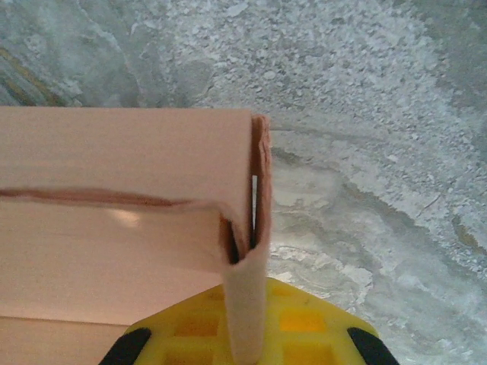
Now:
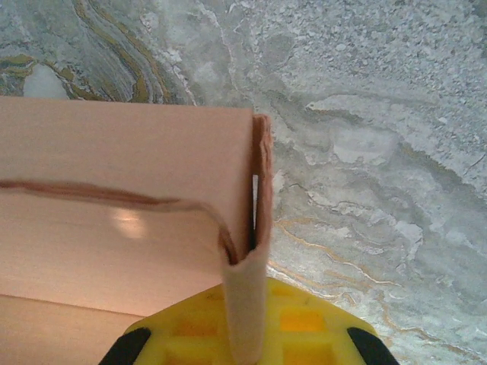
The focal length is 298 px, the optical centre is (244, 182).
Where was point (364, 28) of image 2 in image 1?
[296, 52]
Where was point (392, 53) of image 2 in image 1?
[331, 82]
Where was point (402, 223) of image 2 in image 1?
[350, 268]
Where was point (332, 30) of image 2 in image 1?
[258, 55]
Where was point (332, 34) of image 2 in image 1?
[258, 60]
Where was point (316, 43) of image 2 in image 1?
[239, 71]
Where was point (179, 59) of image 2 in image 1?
[79, 91]
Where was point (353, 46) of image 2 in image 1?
[284, 74]
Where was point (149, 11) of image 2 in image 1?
[34, 33]
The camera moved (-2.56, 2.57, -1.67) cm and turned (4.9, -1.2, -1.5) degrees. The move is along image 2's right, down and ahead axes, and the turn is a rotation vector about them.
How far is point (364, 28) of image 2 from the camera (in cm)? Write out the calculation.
Same point in image 1: (296, 52)
Lens distortion: small
Without the rotation = (296, 52) rotated by (-4.9, 1.2, 1.5) degrees = (304, 82)
Parallax in x = 304 - 364 = -60 px
Pixels from centre = 304 - 244 = 60 px
Depth = (focal length · move right - pixels from centre · move ahead) / parallax = (298 · (-2.56) - 60 · (-1.67)) / (-60) = (-762.88 - (-100.2)) / (-60) = -662.68 / (-60) = 11.0 cm
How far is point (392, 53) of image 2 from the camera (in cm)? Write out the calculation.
Same point in image 1: (331, 82)
Lens distortion: small
Without the rotation = (331, 82) rotated by (-4.9, 1.2, 1.5) degrees = (338, 111)
Parallax in y = 111 - 53 = 58 px
Pixels from centre = 111 - 182 = -71 px
Depth = (focal length · move down - pixels from centre · move ahead) / parallax = (298 · 2.57 - (-71) · (-1.67)) / 58 = (765.86 - 118.57) / 58 = 647.29 / 58 = 11.2 cm
